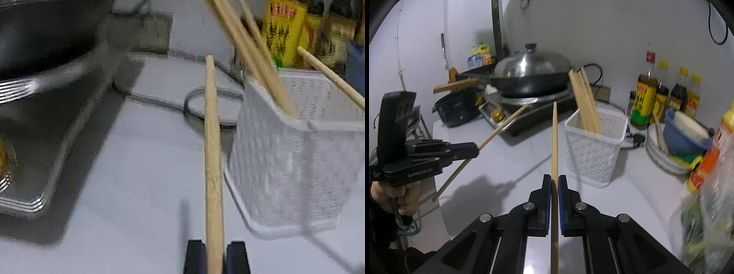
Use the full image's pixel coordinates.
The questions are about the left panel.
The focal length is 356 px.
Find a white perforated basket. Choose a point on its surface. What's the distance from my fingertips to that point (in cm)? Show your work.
Where the fingertips would meet: at (209, 252), depth ~ 13.1 cm
White perforated basket: at (297, 159), depth ~ 26.3 cm
Ahead = object depth - fingertip depth = 26.3 - 13.1 = 13.2 cm
Right of the fingertips ~ 6.6 cm
Down from the fingertips ~ -3.5 cm
Straight-line distance = sqrt(ahead**2 + right**2 + down**2) = sqrt(13.2**2 + 6.6**2 + (-3.5)**2) = 15.2 cm
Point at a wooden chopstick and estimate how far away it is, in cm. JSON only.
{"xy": [213, 147], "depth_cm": 16.1}
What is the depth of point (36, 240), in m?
0.266
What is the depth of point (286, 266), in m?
0.287
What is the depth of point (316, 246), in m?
0.310
